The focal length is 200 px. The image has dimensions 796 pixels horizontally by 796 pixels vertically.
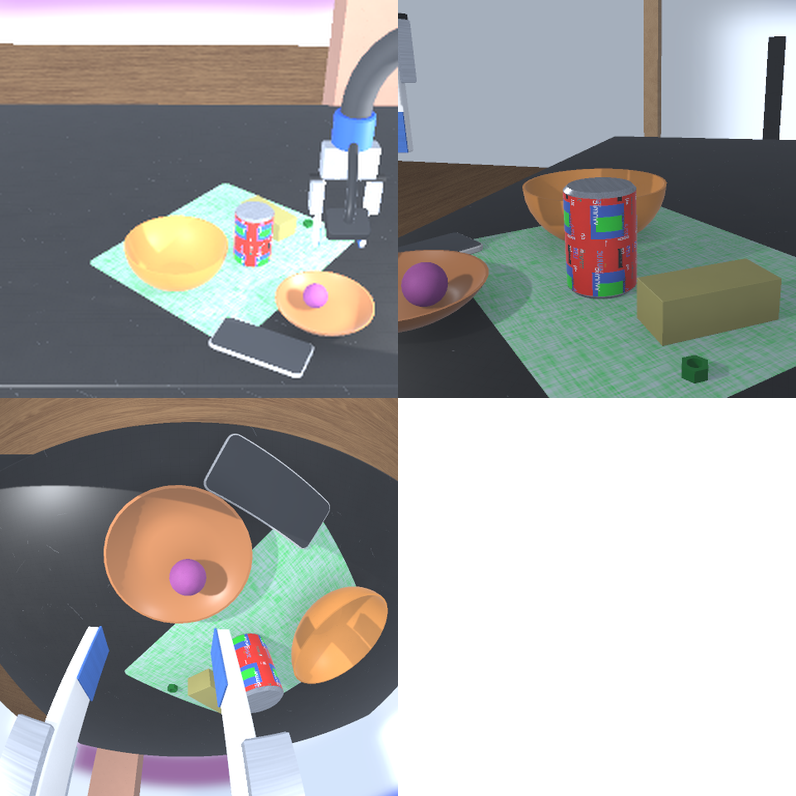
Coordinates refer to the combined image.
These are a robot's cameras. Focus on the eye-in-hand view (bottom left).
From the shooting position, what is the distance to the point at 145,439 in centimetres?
16.7

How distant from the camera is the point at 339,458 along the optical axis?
0.582 ft

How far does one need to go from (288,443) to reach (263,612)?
238mm

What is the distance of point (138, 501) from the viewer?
18.1cm

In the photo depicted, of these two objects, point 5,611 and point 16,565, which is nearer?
point 16,565

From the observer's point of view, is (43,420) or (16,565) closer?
(16,565)

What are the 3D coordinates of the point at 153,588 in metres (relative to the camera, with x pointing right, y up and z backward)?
(-0.059, 0.011, -0.258)

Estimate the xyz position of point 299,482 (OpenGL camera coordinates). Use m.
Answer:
(0.122, 0.133, -0.193)

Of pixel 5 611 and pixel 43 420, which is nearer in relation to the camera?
pixel 5 611

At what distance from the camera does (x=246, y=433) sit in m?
0.169

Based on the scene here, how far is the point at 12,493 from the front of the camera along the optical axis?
0.552 feet

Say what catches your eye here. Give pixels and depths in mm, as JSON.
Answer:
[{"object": "block", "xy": [203, 689], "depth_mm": 335}, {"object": "bowl", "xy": [170, 539], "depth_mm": 229}, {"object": "phone", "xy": [267, 490], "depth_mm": 199}, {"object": "nut", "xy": [172, 688], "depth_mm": 381}, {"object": "ball", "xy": [188, 577], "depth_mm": 212}, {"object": "can", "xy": [257, 671], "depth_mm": 251}]

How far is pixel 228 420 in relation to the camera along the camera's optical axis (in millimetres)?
750

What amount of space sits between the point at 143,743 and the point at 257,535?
32.30 inches

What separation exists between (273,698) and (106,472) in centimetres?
35.5

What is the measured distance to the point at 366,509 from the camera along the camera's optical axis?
21.4 cm

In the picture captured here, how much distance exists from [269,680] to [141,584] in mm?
208

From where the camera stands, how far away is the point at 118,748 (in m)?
0.715
